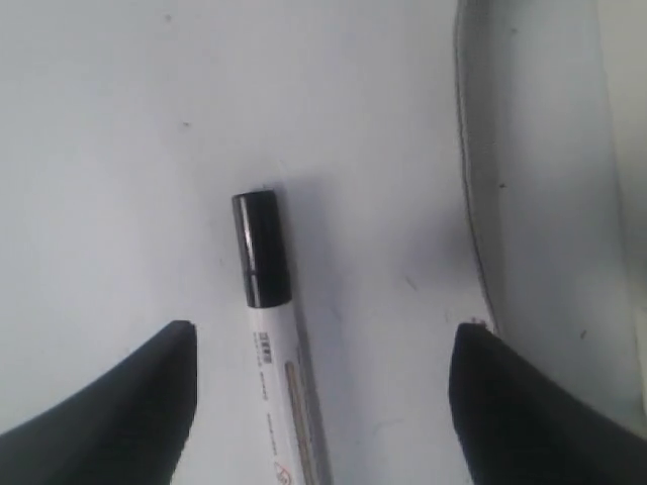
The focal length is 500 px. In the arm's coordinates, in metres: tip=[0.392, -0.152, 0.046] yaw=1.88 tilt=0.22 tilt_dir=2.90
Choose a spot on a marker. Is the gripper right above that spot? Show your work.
Marker: pixel (274, 333)
Spot straight below the gripper: (310, 292)
Error right in the image ≈ -0.013 m
Error up in the image ≈ -0.010 m
Image right, in the arm's axes = (cos(yaw), sin(yaw)) = (cos(1.88), sin(1.88)) = (-0.304, 0.953)
Image up, in the arm's axes = (-sin(yaw), cos(yaw)) = (-0.953, -0.304)
Move = error right × image right + error up × image up = -0.013 × (-0.304, 0.953) + (-0.010) × (-0.953, -0.304) = (0.013, -0.009) m
Target = tip + move = (0.392, -0.152) + (0.013, -0.009) = (0.405, -0.161) m
Length of the move = √(0.013² + (-0.009)²) = 0.016 m
Lined up (within 0.02 m)? 0.016 < 0.02, so yes
